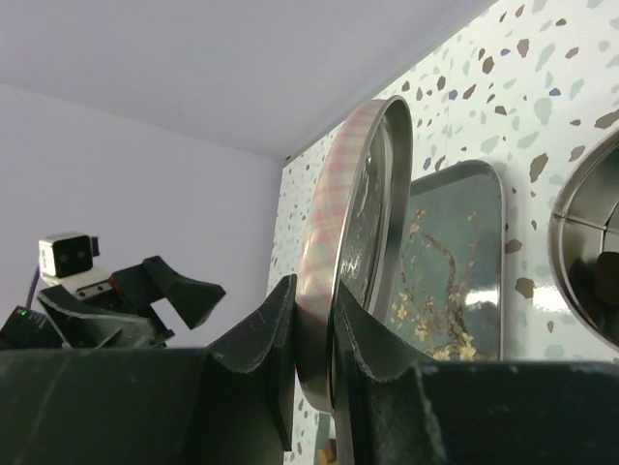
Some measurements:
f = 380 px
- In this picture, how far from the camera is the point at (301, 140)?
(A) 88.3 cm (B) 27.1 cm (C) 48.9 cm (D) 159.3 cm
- (A)
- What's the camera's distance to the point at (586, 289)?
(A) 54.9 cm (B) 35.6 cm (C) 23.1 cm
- (C)
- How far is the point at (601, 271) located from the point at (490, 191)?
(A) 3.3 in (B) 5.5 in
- (B)
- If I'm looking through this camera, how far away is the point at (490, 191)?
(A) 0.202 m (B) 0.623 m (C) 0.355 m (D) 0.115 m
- (C)
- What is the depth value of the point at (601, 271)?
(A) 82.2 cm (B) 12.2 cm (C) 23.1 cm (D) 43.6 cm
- (C)
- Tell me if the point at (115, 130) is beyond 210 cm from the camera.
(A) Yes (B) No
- (B)
